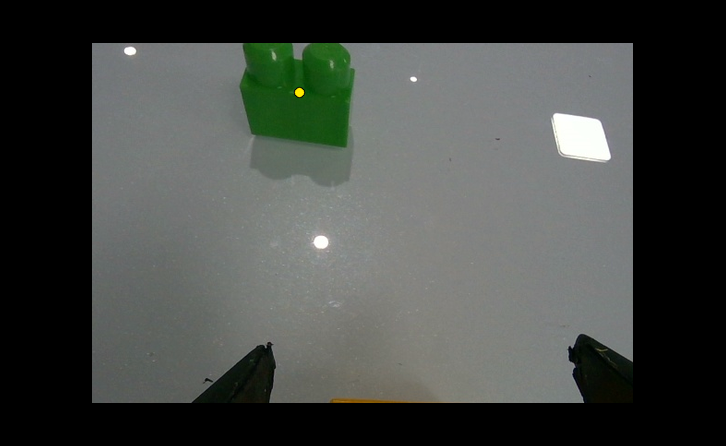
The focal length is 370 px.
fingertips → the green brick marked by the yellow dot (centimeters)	16.5
